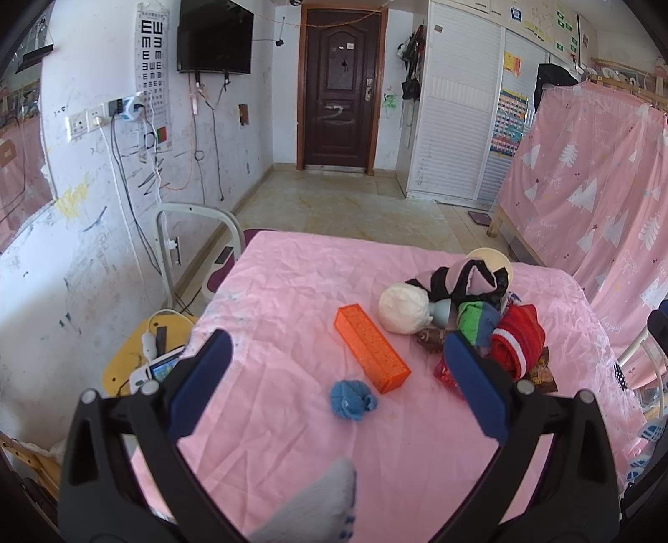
Query: Would you say the surface at [350, 90] sits under 1 metre away from the camera? Yes or no?
Result: no
Query: Please report the distance between the lens and the surface at [172, 228]. [m] Digits only.
Result: 1.11
Query: how about the surface at [409, 173], is it farther than 0.99 metres from the camera
Yes or no?
Result: yes
Query: Work out how far the surface at [394, 56] is from the camera's viewpoint. [m] Digits only.
Result: 1.99
